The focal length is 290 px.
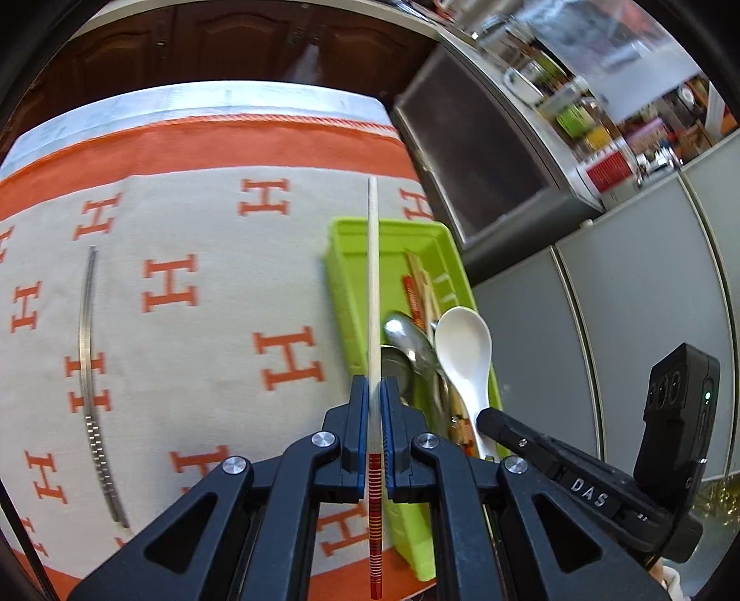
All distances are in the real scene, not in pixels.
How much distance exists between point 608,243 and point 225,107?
64.0 cm

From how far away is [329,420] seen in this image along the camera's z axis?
0.297 ft

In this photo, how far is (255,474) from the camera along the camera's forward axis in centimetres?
6.4

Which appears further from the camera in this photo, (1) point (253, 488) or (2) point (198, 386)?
(2) point (198, 386)

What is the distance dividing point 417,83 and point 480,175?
1.354 feet

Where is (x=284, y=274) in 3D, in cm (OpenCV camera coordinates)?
(-6.9, -3.2, 22.7)

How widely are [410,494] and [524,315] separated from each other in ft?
1.977

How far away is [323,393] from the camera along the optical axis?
21.3 cm

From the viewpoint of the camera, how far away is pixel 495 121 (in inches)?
19.65

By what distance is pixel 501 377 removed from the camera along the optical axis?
63.9 cm

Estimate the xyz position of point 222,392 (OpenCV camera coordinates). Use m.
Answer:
(-0.105, 0.057, 0.181)

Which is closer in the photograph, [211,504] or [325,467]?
[211,504]

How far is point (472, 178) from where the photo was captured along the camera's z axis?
1.984ft

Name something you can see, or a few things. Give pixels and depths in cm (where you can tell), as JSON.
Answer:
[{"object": "green tray", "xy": [345, 282], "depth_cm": 19.7}, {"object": "single wooden chopstick", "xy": [373, 287]}, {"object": "orange-and-grey tablecloth", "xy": [208, 324], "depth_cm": 19.0}]

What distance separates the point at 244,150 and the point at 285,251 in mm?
132

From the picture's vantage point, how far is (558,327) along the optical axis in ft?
1.612

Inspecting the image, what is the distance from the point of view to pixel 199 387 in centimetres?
17.4

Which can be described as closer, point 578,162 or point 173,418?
point 173,418
